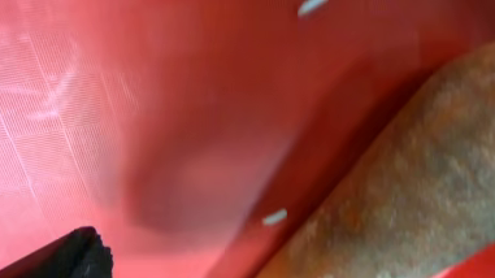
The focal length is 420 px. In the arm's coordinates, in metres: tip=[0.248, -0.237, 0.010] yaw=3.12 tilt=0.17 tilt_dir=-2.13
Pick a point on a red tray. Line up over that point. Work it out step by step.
Red tray: pixel (176, 25)
Going straight down, the gripper lands at: (303, 240)
Error right in the picture ~ -0.028 m
Error up in the picture ~ 0.047 m
Picture right, in the arm's axes = (cos(yaw), sin(yaw)) = (cos(3.12), sin(3.12)) = (-1.000, 0.022)
Picture up, in the arm's axes = (-sin(yaw), cos(yaw)) = (-0.022, -1.000)
Move = error right * picture right + error up * picture up = -0.028 * (-1.000, 0.022) + 0.047 * (-0.022, -1.000) = (0.027, -0.048) m
Goal = tip + move = (0.248, -0.237) + (0.027, -0.048) = (0.275, -0.285) m
Length of the move = sqrt(0.027**2 + (-0.048)**2) = 0.055 m
Lined up before moving (within 0.02 m)? 0.055 >= 0.02, so no
